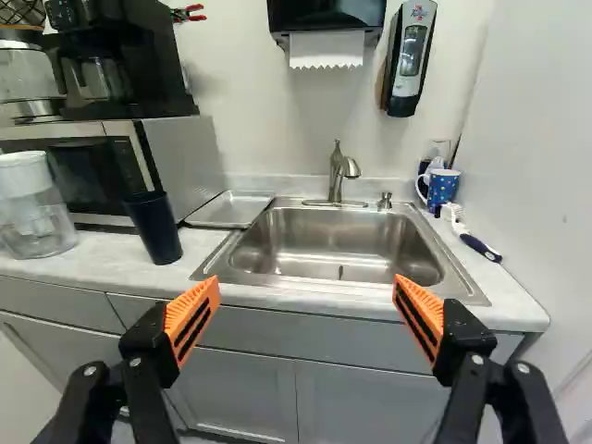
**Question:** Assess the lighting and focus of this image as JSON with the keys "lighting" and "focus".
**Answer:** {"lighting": "bright and fairly even", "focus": "slightly soft, but objects are recognizable"}

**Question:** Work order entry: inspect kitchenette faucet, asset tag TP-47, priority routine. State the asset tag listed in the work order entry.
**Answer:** The asset tag is TP-47.

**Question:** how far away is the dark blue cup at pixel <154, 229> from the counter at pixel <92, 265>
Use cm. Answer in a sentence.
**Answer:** The straight-line distance between the counter at pixel <92, 265> and the dark blue cup at pixel <154, 229> is 21.7 cm.

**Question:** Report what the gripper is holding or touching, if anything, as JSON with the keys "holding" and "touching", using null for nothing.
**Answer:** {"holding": null, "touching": null}

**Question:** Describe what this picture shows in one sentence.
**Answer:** A two-fingered gripper with orange pads is open in front of a kitchenette counter with a stainless steel sink, a microwave with a coffee maker on top, cups, and wall-mounted towel and soap dispensers.

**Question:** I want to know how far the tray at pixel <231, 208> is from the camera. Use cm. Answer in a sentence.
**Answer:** In this image, the depth of the tray at pixel <231, 208> is roughly 83.8 cm.

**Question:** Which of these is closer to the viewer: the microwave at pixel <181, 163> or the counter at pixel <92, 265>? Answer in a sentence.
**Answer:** The microwave at pixel <181, 163> and the counter at pixel <92, 265> differ in depth, and the closer of them is the counter.

